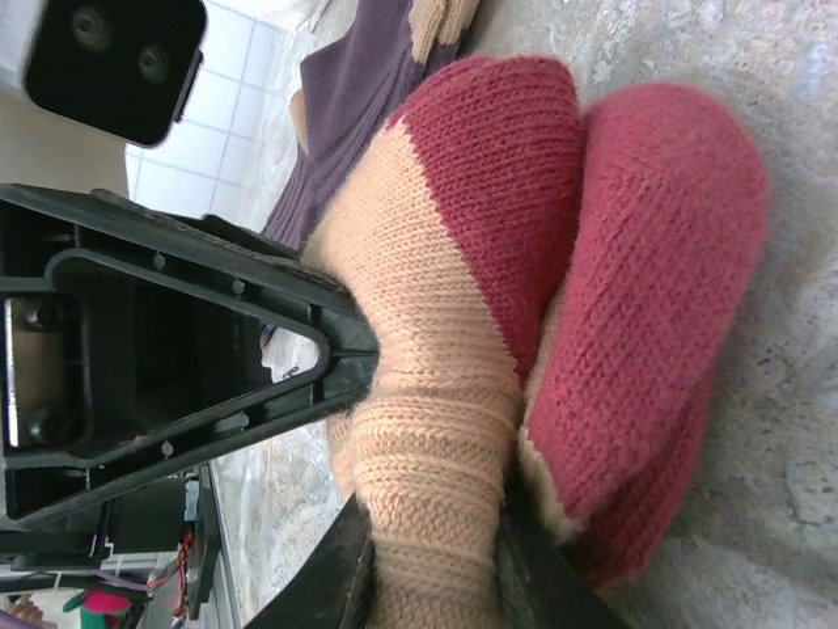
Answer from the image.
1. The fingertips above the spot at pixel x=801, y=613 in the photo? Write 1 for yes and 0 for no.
1
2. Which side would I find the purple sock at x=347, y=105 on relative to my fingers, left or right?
left
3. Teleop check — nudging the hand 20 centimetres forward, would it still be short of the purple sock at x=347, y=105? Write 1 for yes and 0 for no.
0
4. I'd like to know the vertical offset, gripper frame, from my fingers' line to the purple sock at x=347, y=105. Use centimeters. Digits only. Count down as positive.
-5.7
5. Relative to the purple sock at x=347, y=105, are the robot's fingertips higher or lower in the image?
lower
